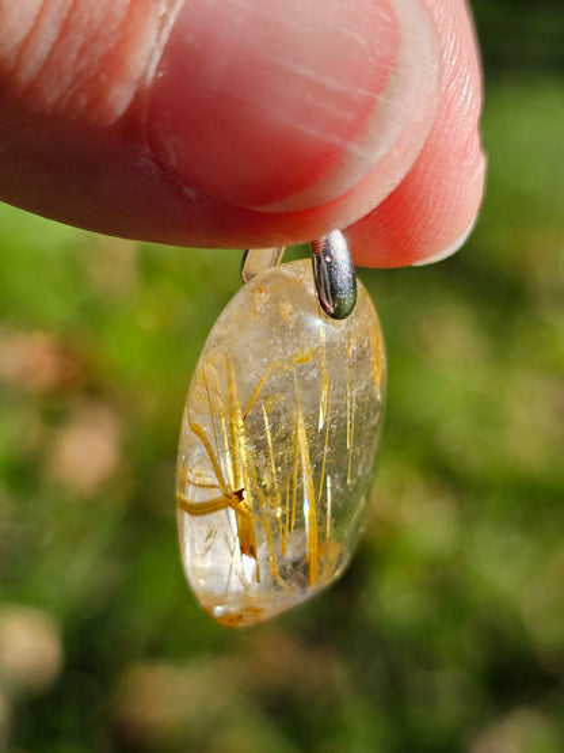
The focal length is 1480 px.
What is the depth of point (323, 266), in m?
0.080
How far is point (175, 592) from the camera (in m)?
0.122
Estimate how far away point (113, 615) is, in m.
0.121
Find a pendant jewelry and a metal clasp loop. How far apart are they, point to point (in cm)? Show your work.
Pendant jewelry: at (279, 434), depth ≈ 8.2 cm
Metal clasp loop: at (323, 272), depth ≈ 8.0 cm
Gap in the image plane ≈ 0.9 cm
Depth gap = 8.2 - 8.0 = 0.2 cm
Total distance = √(gap in the image plane² + depth gap²) = √(0.9² + 0.2²) = 0.9 cm
